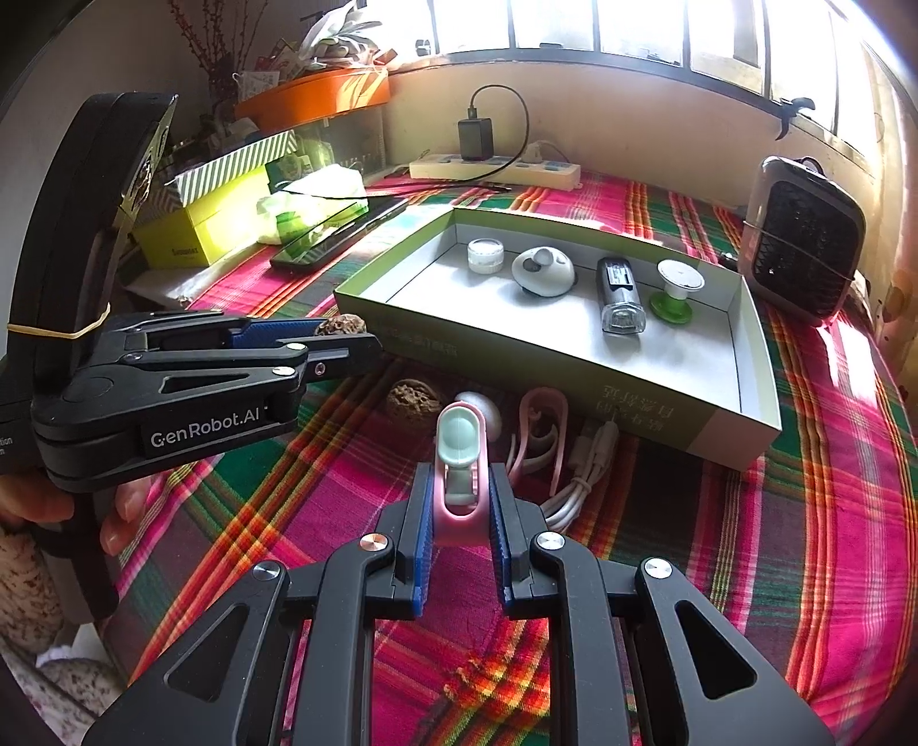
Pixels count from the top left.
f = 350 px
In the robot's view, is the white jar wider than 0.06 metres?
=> no
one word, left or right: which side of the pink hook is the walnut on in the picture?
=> left
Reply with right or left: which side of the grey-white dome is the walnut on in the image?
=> left
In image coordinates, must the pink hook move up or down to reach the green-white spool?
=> up
